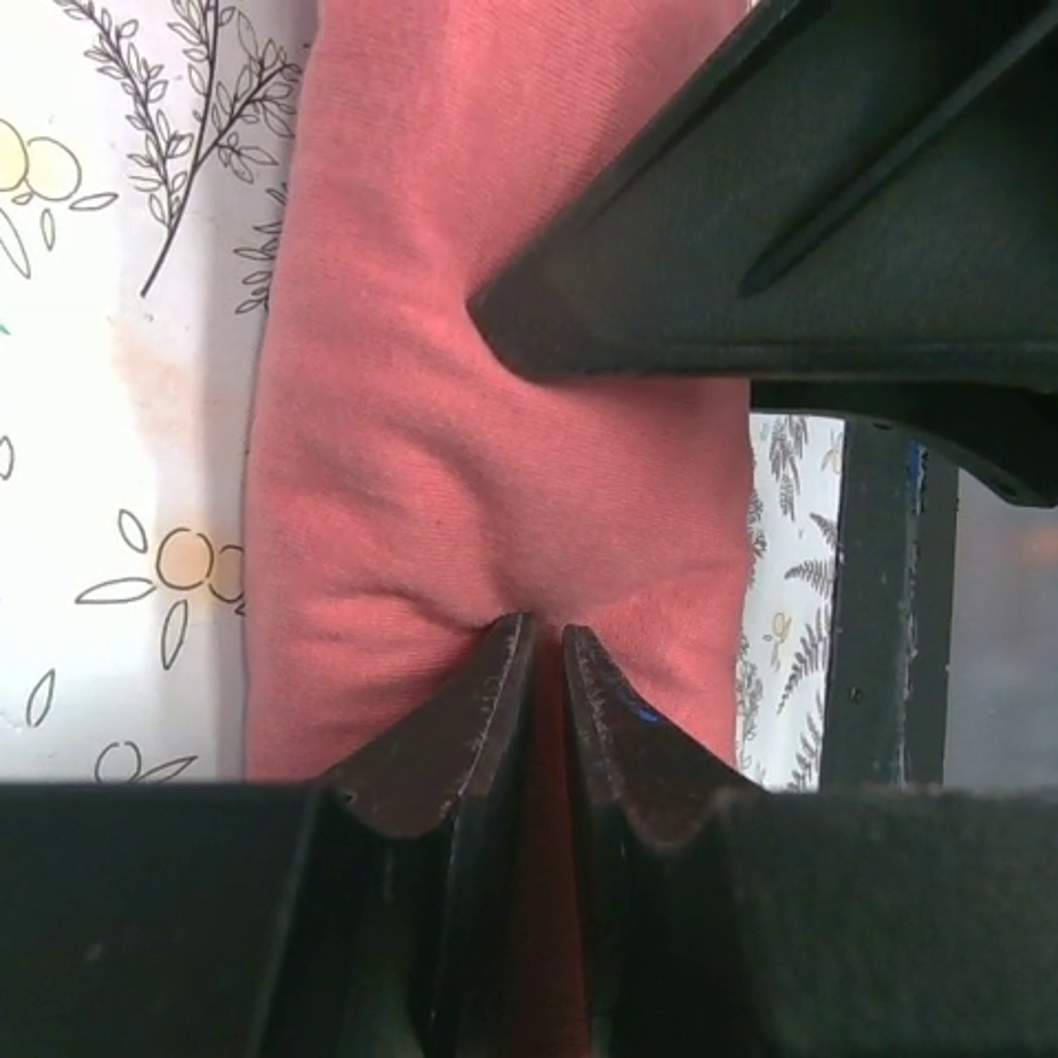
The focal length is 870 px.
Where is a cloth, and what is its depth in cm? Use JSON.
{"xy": [433, 494], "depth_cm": 12.4}
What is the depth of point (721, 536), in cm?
14.9
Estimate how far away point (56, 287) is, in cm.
12.0
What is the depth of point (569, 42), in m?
0.120
